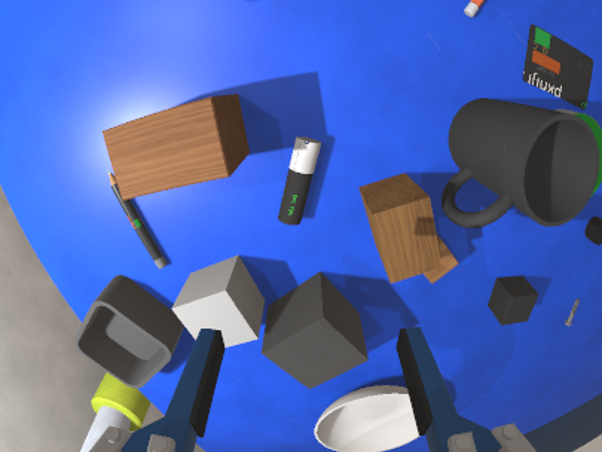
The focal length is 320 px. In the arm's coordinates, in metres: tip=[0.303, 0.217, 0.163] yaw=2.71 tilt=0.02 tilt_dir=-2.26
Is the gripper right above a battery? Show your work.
Battery: pixel (299, 180)
Where the gripper would land: (308, 197)
Error right in the image: about -0.007 m
Error up in the image: about 0.019 m
Image right, in the arm's axes = (cos(yaw), sin(yaw)) = (cos(2.71), sin(2.71)) = (-0.908, 0.418)
Image up, in the arm's axes = (-sin(yaw), cos(yaw)) = (-0.418, -0.908)
Move = error right * image right + error up * image up = -0.007 * (-0.908, 0.418) + 0.019 * (-0.418, -0.908) = (-0.002, -0.020) m
New position = tip + move = (0.303, 0.217) + (-0.002, -0.020) = (0.301, 0.197) m
Length of the move = sqrt((-0.002)^2 + (-0.020)^2) = 0.02010 m
Lined up (within 0.02 m)? 0.02010 >= 0.02, so no
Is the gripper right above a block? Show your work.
Block: pixel (402, 226)
Where the gripper would land: (308, 197)
Error right in the image: about 0.060 m
Error up in the image: about 0.000 m
Image right, in the arm's axes = (cos(yaw), sin(yaw)) = (cos(2.71), sin(2.71)) = (-0.908, 0.418)
Image up, in the arm's axes = (-sin(yaw), cos(yaw)) = (-0.418, -0.908)
Move = error right * image right + error up * image up = 0.060 * (-0.908, 0.418) + 0.000 * (-0.418, -0.908) = (-0.054, 0.025) m
New position = tip + move = (0.303, 0.217) + (-0.054, 0.025) = (0.249, 0.242) m
Length of the move = sqrt((-0.054)^2 + 0.025^2) = 0.060 m
Lined up (within 0.02 m)? 0.060 >= 0.02, so no
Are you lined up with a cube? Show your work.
Cube: pixel (314, 333)
Where the gripper would land: (308, 197)
Error right in the image: about 0.004 m
Error up in the image: about -0.085 m
Image right, in the arm's axes = (cos(yaw), sin(yaw)) = (cos(2.71), sin(2.71)) = (-0.908, 0.418)
Image up, in the arm's axes = (-sin(yaw), cos(yaw)) = (-0.418, -0.908)
Move = error right * image right + error up * image up = 0.004 * (-0.908, 0.418) + (-0.085) * (-0.418, -0.908) = (0.032, 0.079) m
New position = tip + move = (0.303, 0.217) + (0.032, 0.079) = (0.335, 0.296) m
Length of the move = sqrt(0.032^2 + 0.079^2) = 0.085 m
Lined up (within 0.02 m)? 0.085 >= 0.02, so no
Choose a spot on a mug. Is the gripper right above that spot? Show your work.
Mug: pixel (503, 155)
Where the gripper would land: (308, 197)
Error right in the image: about 0.111 m
Error up in the image: about 0.056 m
Image right, in the arm's axes = (cos(yaw), sin(yaw)) = (cos(2.71), sin(2.71)) = (-0.908, 0.418)
Image up, in the arm's axes = (-sin(yaw), cos(yaw)) = (-0.418, -0.908)
Move = error right * image right + error up * image up = 0.111 * (-0.908, 0.418) + 0.056 * (-0.418, -0.908) = (-0.124, -0.004) m
New position = tip + move = (0.303, 0.217) + (-0.124, -0.004) = (0.179, 0.213) m
Length of the move = sqrt((-0.124)^2 + (-0.004)^2) = 0.124 m
Lined up (within 0.02 m)? 0.124 >= 0.02, so no
